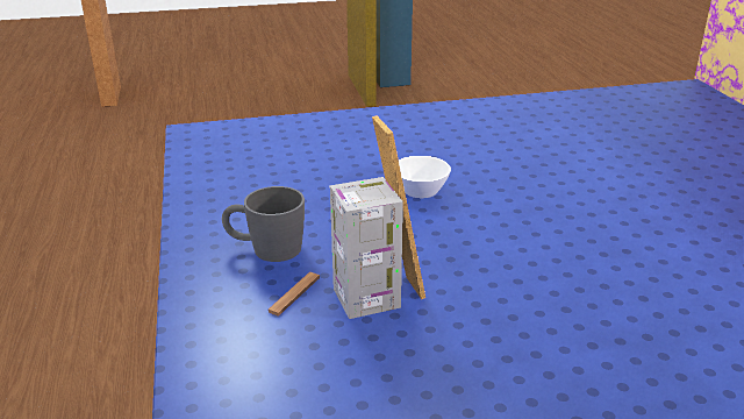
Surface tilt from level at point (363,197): 0 deg
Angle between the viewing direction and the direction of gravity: 60 deg
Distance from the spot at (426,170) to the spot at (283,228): 0.306 m
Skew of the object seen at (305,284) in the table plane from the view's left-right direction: 61 deg
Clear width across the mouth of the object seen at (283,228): 0.072 m
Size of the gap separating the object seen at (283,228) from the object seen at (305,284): 0.045 m
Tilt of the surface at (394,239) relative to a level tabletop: 90 deg
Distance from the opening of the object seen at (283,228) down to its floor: 0.070 m
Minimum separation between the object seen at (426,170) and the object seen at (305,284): 0.231 m
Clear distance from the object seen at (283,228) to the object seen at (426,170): 0.179 m
